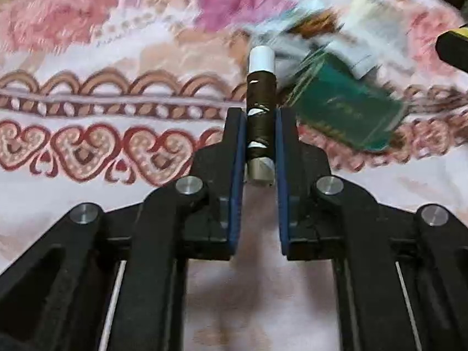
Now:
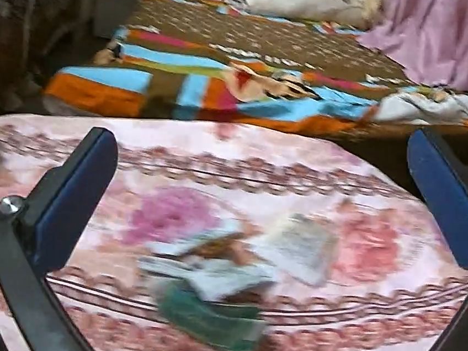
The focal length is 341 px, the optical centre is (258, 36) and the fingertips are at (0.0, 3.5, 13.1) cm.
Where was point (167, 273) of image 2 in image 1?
[289, 53]
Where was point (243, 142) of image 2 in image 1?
out of view
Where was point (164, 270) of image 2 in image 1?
[286, 48]
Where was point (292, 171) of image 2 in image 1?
out of view
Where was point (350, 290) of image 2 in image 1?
[435, 81]
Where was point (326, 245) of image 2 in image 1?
[405, 33]
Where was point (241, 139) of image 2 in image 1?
out of view
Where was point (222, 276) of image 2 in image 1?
[354, 50]
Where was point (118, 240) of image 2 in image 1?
[194, 29]
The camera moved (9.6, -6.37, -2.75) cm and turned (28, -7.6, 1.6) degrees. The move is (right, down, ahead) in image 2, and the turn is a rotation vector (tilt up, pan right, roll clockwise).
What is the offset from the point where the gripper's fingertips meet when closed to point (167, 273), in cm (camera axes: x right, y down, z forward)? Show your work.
In image 1: (289, 53)
Lens distortion: too large to triangulate
Estimated depth ≈ 16.9 cm
Right of the camera ≈ -5.7 cm
Down from the camera ≈ 14.8 cm
From the fingertips = (right, down, depth) - fingertips = (-5.7, 14.8, 16.9) - (0.0, 3.5, 13.1) = (-5.7, 11.3, 3.8) cm
Between the fingers? no
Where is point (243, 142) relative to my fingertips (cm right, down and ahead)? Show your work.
In image 1: out of view, so can't triangulate
Estimated depth ≈ 35.9 cm
Right of the camera ≈ -1.6 cm
Down from the camera ≈ 11.6 cm
From the fingertips = (right, down, depth) - fingertips = (-1.6, 11.6, 35.9) - (0.0, 3.5, 13.1) = (-1.6, 8.1, 22.8) cm
Between the fingers? no
